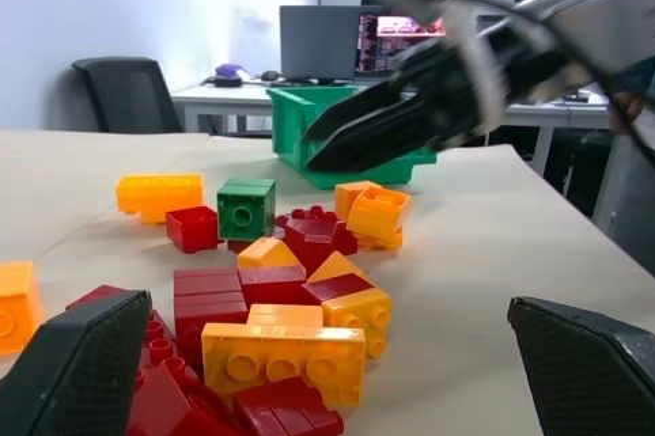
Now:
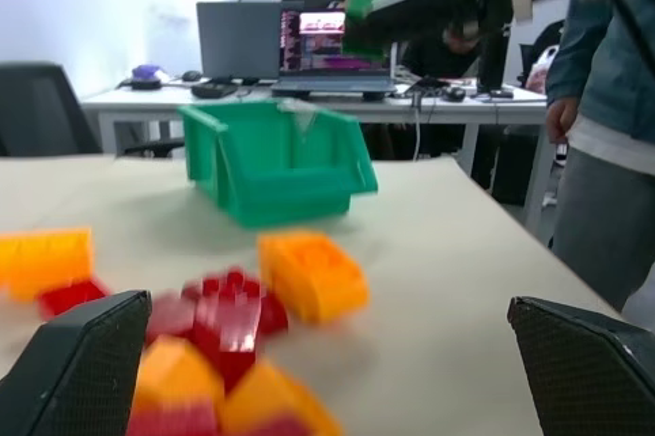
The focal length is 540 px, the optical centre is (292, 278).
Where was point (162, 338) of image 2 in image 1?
[262, 240]
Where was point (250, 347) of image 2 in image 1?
[328, 242]
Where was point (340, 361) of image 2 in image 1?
[396, 274]
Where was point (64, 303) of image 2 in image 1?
[186, 219]
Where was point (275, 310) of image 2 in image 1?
[347, 234]
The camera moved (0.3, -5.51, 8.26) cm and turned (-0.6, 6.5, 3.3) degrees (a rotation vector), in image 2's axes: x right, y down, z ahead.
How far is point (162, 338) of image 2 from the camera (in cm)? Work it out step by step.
In image 1: (262, 240)
Lens distortion: small
Without the rotation = (262, 240) rotated by (0.6, -6.5, -3.3) degrees = (198, 237)
Shift in y = 237 - 338 = -101 px
Pixels from centre = 237 - 278 = -41 px
Depth = (focal length · move down - pixels from centre · move ahead) / shift = (540 · (-5.51) - (-41) · 8.26) / (-101) = (-2975.4 - (-338.66)) / (-101) = -2636.74 / (-101) = 26.1 cm
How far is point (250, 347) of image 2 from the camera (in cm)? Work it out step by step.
In image 1: (328, 242)
Lens distortion: small
Without the rotation = (328, 242) rotated by (0.6, -6.5, -3.3) degrees = (264, 236)
Shift in y = 236 - 347 = -111 px
Pixels from centre = 236 - 278 = -42 px
Depth = (focal length · move down - pixels from centre · move ahead) / shift = (540 · (-5.51) - (-42) · 8.26) / (-111) = (-2975.4 - (-346.92)) / (-111) = -2628.48 / (-111) = 23.7 cm
